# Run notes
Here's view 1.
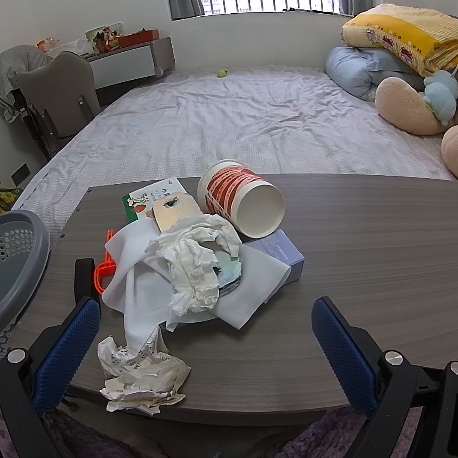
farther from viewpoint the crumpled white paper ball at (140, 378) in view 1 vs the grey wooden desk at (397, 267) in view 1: The grey wooden desk
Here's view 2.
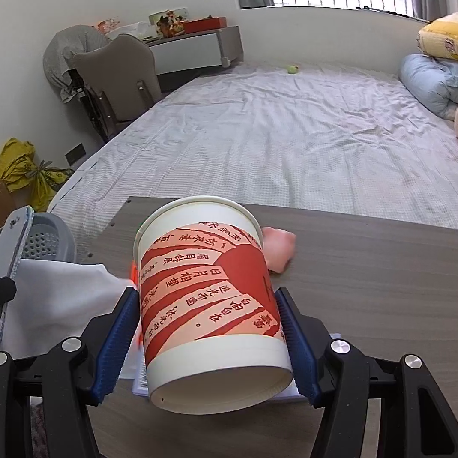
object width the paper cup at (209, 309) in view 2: 5.2 centimeters
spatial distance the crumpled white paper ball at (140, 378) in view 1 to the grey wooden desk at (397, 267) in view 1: 27.5 centimeters
